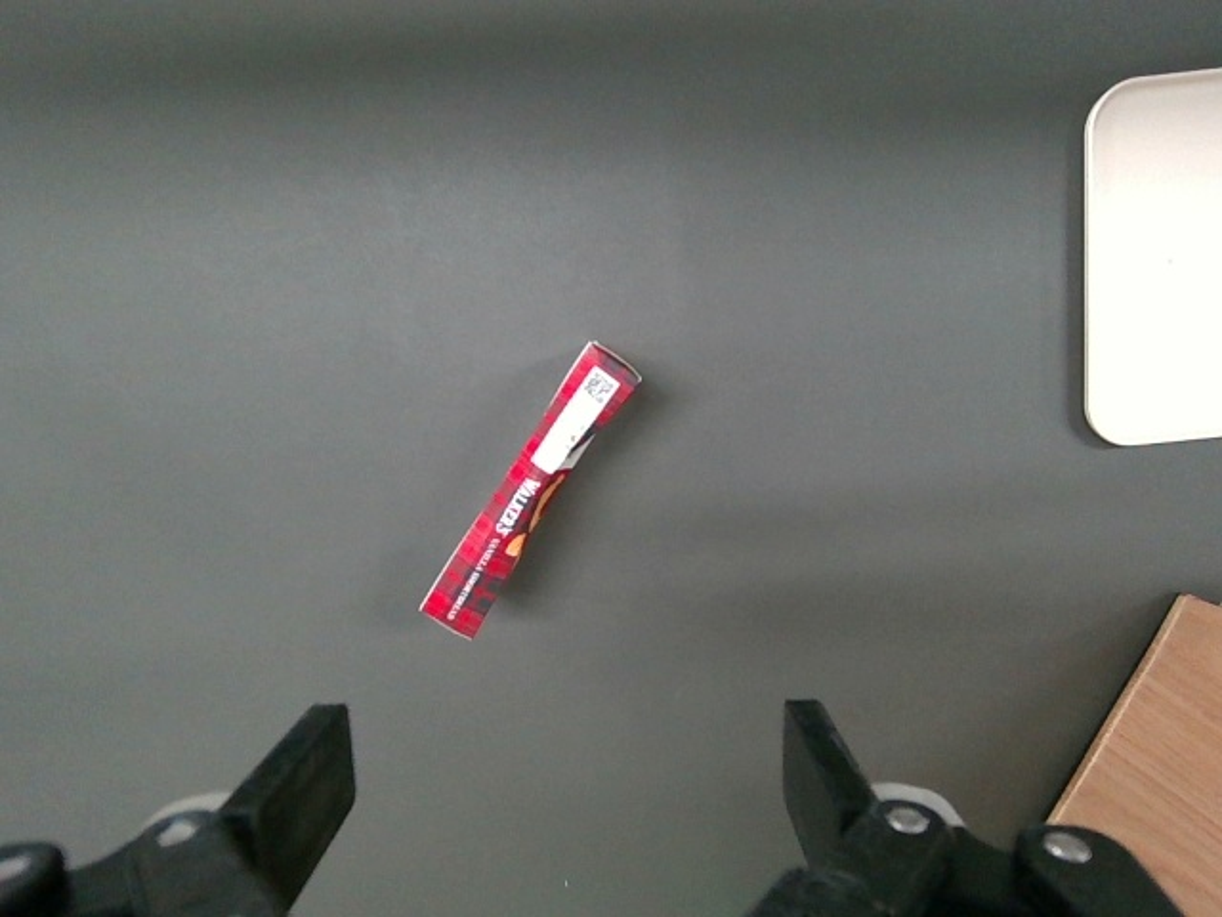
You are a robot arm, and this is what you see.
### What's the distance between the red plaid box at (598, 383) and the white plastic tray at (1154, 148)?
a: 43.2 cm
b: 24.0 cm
a

